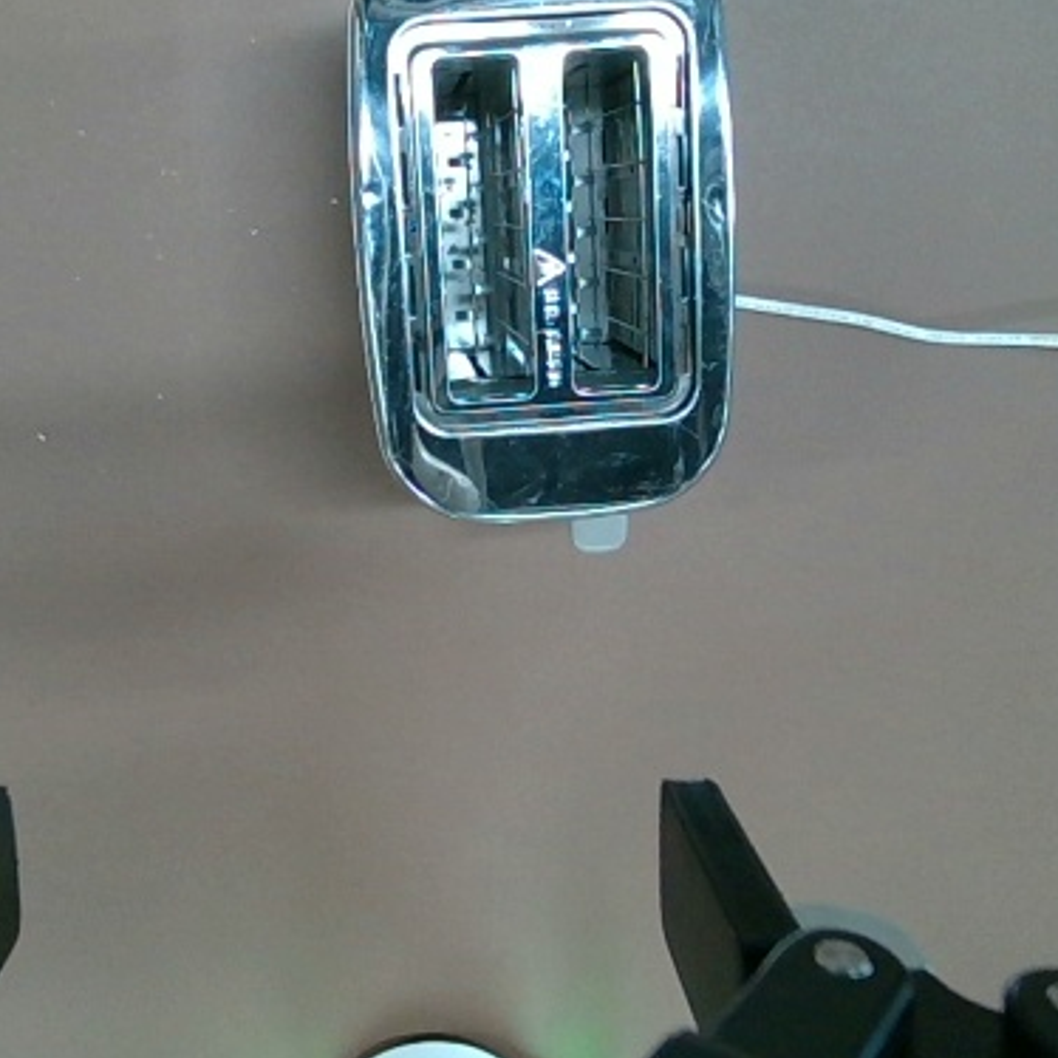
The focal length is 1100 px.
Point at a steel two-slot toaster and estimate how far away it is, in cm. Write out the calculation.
Position in the image: (541, 202)
Opposite edges: (355, 222), (731, 205)
Apparent size = sqrt((731 - 355)**2 + (222 - 205)**2) = 376 px
True size ~ 15.3 cm
Depth = focal length * true size / apparent size = 1100 * 15.3 / 376 = 44.8 cm
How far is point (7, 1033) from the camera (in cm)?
70.8
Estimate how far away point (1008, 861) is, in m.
0.700
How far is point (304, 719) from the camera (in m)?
0.674
